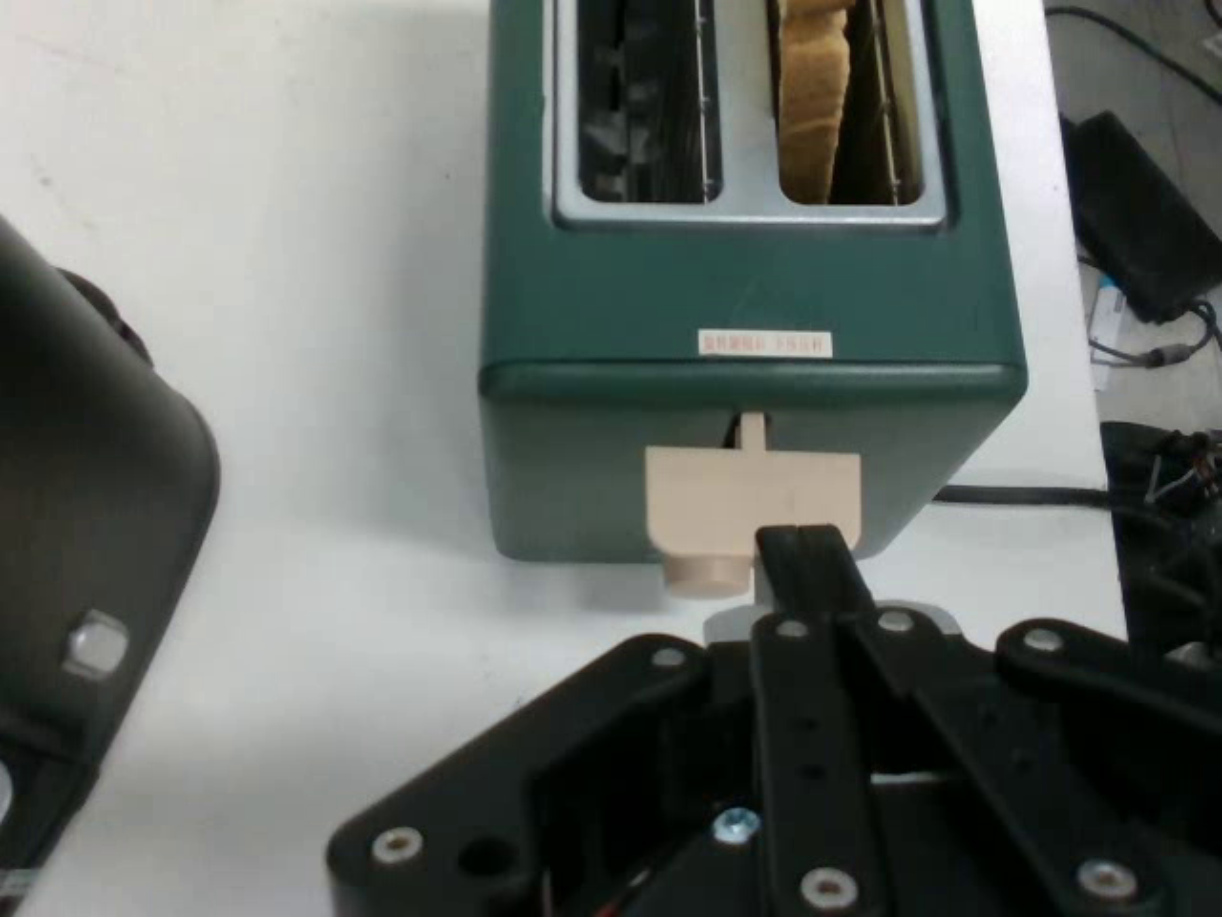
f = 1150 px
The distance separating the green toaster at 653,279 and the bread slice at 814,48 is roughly 6.4 centimetres.
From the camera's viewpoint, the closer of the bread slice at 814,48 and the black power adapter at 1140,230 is the bread slice.
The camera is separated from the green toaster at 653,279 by 26.1 centimetres.
